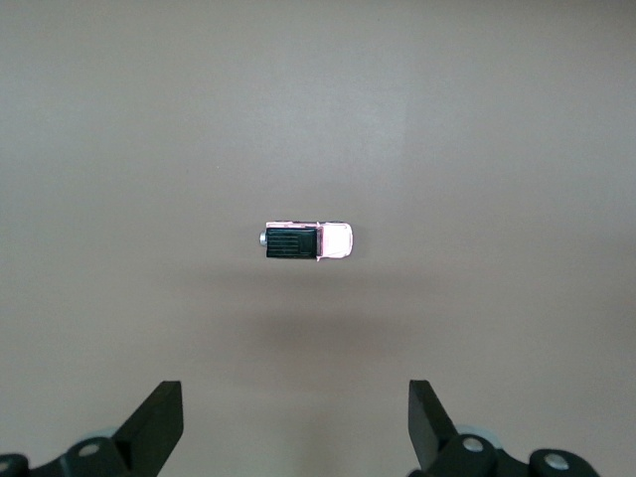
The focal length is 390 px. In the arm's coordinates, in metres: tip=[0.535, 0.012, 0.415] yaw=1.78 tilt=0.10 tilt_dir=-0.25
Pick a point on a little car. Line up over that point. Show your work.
Little car: at (319, 240)
Spot straight below the gripper: (325, 238)
Gap right in the image ≈ -0.008 m
Gap up in the image ≈ -0.001 m
Image right, in the arm's axes = (cos(yaw), sin(yaw)) = (cos(1.78), sin(1.78)) = (-0.208, 0.978)
Image up, in the arm's axes = (-sin(yaw), cos(yaw)) = (-0.978, -0.208)
Move = gap right × image right + gap up × image up = -0.008 × (-0.208, 0.978) + (-0.001) × (-0.978, -0.208) = (0.003, -0.008) m
New position = tip + move = (0.535, 0.012) + (0.003, -0.008) = (0.538, 0.004) m
Distance to move = √(0.003² + (-0.008)²) = 0.009 m
Already lined up (within 0.02 m)? 0.009 < 0.02, so yes
